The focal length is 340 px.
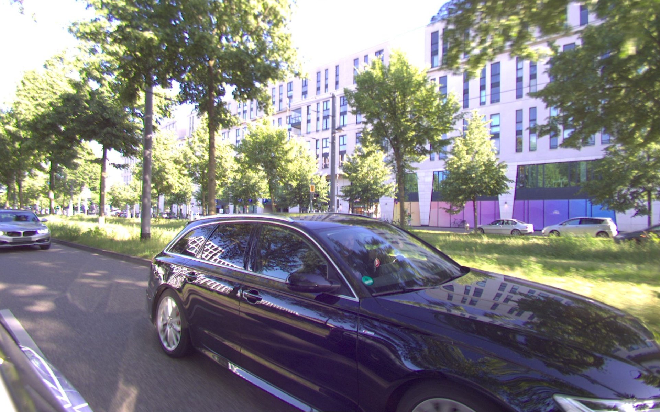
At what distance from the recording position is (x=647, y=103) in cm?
1255

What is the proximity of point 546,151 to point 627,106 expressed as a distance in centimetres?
2379

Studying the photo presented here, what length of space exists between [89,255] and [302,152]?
30.3m

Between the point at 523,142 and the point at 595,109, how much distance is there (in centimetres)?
2625

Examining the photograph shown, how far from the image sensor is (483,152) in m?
26.1

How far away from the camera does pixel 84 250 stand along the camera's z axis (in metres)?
12.4

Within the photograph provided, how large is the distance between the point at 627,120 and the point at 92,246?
19.4 meters

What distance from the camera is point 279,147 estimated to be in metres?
24.5

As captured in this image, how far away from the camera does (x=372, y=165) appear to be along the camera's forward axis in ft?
114

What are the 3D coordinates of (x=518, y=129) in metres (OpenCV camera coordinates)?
(20.90, -7.92, 37.04)

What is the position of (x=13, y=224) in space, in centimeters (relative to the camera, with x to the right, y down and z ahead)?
(-1172, 70, 1291)

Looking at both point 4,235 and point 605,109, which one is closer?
point 4,235

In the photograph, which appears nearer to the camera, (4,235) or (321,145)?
(4,235)

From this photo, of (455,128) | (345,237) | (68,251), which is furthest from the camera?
(455,128)

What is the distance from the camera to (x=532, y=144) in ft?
120

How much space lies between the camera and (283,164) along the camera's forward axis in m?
26.0

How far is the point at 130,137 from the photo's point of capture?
50.5 ft

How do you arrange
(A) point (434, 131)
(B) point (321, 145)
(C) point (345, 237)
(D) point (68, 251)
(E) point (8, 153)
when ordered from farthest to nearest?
(B) point (321, 145) → (E) point (8, 153) → (A) point (434, 131) → (D) point (68, 251) → (C) point (345, 237)

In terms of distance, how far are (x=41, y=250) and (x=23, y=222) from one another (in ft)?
6.18

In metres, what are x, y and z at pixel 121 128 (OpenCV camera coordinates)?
(-8.71, -3.20, 14.71)

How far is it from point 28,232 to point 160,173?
22.9 metres

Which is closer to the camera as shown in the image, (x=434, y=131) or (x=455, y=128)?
(x=455, y=128)

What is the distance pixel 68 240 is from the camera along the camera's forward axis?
14627 mm
